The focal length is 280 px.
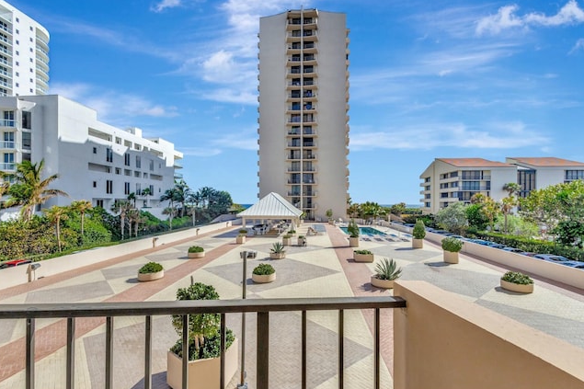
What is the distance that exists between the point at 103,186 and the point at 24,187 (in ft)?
46.1

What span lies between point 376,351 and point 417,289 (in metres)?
0.61

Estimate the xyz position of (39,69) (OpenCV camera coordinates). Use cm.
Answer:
(-4519, -2234, 5082)

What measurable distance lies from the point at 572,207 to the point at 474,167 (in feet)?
124

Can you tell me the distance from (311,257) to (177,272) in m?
7.59

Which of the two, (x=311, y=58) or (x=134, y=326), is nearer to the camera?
(x=134, y=326)

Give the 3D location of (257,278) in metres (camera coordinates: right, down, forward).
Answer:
(-1.49, 3.57, 12.13)

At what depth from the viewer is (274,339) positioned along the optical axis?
6.99 m

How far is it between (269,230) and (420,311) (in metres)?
28.6

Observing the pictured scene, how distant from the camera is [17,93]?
4543 cm

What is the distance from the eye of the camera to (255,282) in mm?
12133

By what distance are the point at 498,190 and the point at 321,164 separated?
36095mm

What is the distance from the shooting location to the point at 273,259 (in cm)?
1677

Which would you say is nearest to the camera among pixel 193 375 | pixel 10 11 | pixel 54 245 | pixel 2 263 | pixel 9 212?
pixel 193 375

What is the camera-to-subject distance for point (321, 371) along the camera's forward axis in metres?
5.82

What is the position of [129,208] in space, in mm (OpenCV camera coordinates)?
(-19675, 1673, 34340)

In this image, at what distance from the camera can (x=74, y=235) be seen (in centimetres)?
2508

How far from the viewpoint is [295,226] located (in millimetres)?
33363

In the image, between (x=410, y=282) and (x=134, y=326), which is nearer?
(x=410, y=282)

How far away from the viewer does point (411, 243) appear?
22.9m

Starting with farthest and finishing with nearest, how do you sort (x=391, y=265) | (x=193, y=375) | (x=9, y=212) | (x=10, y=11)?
(x=10, y=11) > (x=9, y=212) > (x=391, y=265) > (x=193, y=375)

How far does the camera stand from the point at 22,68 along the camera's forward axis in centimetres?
4657

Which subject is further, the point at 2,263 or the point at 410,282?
the point at 2,263
